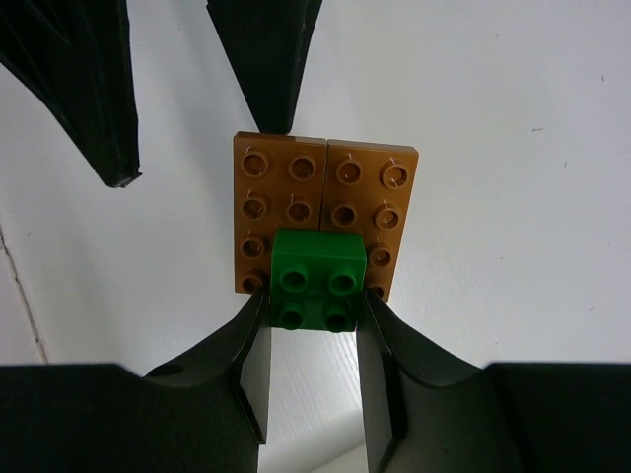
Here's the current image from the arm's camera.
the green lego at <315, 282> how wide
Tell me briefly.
About 3.1cm across.
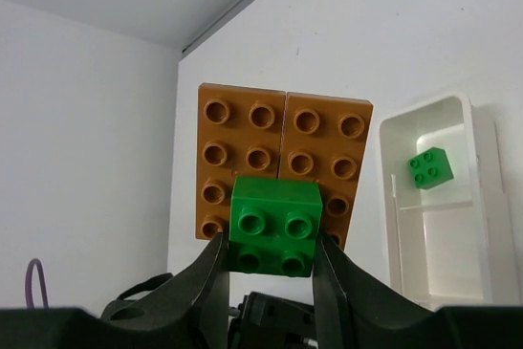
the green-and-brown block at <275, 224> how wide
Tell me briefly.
About 3.0cm across.
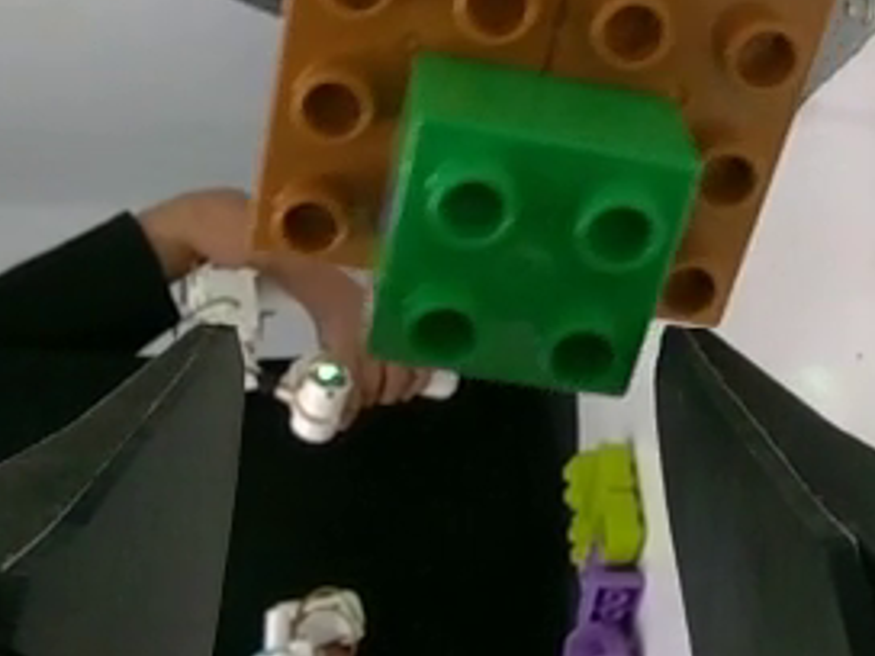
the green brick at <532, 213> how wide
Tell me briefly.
About 3.0cm across.
